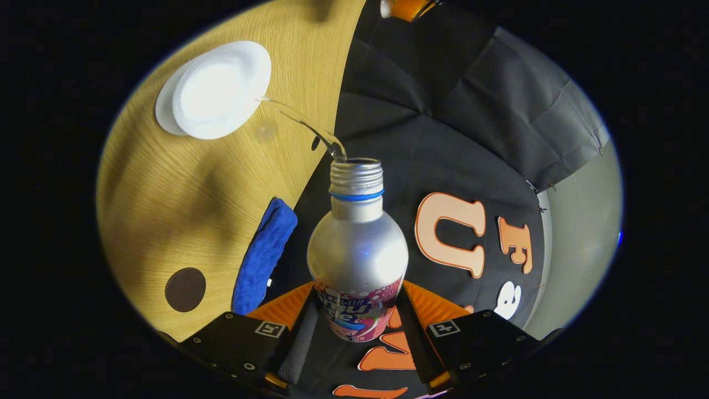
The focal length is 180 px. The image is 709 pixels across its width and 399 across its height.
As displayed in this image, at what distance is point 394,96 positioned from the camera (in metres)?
0.630

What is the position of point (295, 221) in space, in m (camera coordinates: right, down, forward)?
(-0.157, 0.053, 0.438)

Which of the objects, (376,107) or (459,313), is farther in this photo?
(376,107)

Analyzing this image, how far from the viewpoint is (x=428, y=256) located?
0.472m

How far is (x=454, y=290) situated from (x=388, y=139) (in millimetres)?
674

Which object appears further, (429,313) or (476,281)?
(476,281)

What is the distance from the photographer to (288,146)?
367 mm

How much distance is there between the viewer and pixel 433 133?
0.673 m

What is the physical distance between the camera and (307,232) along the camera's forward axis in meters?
0.498

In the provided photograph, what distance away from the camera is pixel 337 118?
68.0cm

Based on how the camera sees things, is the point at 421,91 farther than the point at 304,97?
Yes

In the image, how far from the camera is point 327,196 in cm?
55.2

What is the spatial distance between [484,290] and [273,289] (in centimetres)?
73.2

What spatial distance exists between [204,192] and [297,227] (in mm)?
349

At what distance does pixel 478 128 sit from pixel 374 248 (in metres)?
0.904

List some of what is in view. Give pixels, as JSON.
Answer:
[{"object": "water bottle", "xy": [357, 254]}]

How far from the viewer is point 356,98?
0.662 m

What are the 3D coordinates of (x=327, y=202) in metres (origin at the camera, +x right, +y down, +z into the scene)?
(-0.090, -0.005, 0.543)
